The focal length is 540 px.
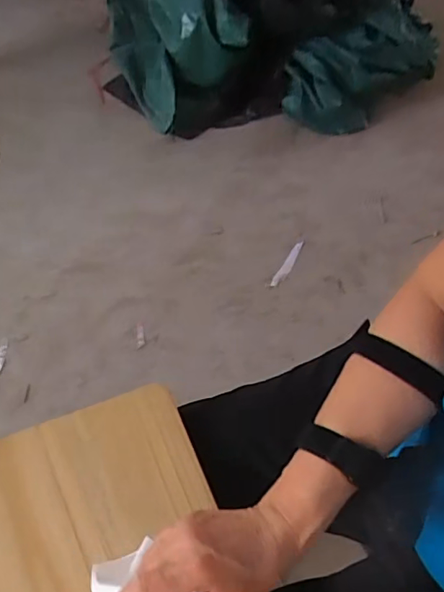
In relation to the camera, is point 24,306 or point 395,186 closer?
point 24,306

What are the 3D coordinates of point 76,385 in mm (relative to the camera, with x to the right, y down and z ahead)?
(-287, 178, 1014)

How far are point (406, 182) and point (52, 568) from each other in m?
1.16

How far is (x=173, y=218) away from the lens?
1.23 meters

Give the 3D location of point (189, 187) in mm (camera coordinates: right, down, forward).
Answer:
(-83, -216, 1267)

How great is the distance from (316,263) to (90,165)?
54.6 centimetres

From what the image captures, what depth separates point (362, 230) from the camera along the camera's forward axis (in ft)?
4.21

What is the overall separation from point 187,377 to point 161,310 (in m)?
0.16

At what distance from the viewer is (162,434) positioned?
52.0 cm

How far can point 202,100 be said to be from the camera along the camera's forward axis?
1329 millimetres

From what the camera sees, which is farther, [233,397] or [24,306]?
[24,306]

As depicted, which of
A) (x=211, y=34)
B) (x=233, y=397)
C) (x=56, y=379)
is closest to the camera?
(x=233, y=397)

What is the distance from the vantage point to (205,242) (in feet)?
3.99

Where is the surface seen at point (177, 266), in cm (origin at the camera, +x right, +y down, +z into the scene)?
(-10.2, -4.8, 118.1)

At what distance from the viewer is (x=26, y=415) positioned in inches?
37.71

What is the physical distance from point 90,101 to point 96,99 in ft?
0.05

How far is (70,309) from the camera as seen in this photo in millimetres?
1105

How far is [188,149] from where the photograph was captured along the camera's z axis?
4.381 feet

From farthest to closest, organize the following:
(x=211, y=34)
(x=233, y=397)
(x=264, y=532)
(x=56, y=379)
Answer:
1. (x=211, y=34)
2. (x=56, y=379)
3. (x=233, y=397)
4. (x=264, y=532)

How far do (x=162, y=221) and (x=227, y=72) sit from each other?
35.6cm

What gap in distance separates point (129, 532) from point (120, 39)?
1.26 m

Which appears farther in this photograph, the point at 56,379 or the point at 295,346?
the point at 295,346

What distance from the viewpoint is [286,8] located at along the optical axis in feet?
4.23
